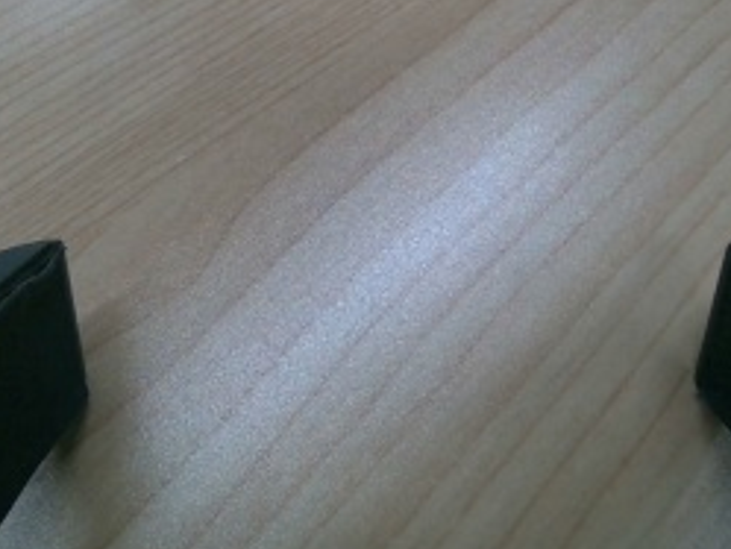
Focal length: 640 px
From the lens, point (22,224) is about 10 cm away.
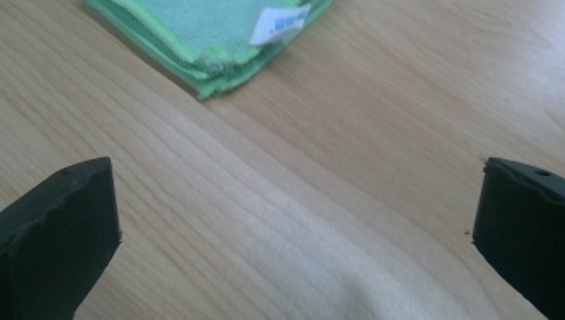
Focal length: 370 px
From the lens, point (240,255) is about 15 cm away.
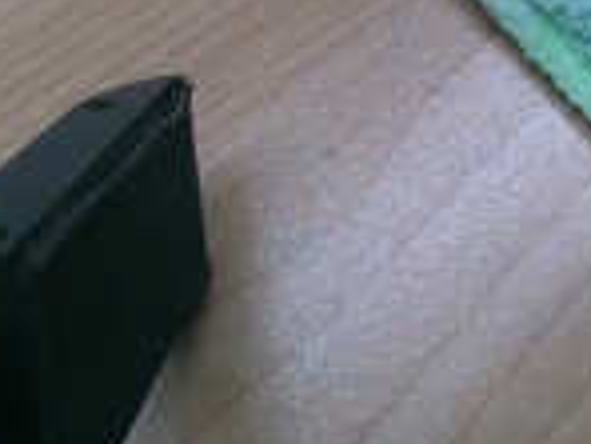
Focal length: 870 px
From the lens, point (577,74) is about 11 cm away.
